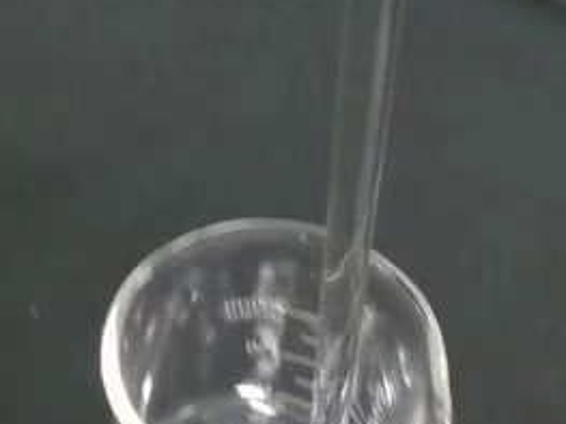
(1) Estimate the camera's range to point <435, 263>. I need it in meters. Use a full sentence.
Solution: In this image, the depth of point <435, 263> is roughly 0.403 m.
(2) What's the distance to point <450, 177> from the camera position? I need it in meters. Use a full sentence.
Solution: The distance between the lens and point <450, 177> is 0.429 m.
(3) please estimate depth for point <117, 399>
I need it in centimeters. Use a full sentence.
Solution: The depth of point <117, 399> is 24.6 cm.
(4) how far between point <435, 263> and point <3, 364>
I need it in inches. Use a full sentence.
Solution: The distance of point <435, 263> from point <3, 364> is about 5.2 in.
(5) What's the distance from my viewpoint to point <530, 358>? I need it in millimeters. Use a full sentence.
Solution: The distance between the lens and point <530, 358> is 382 mm.
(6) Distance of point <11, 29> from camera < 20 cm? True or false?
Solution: false
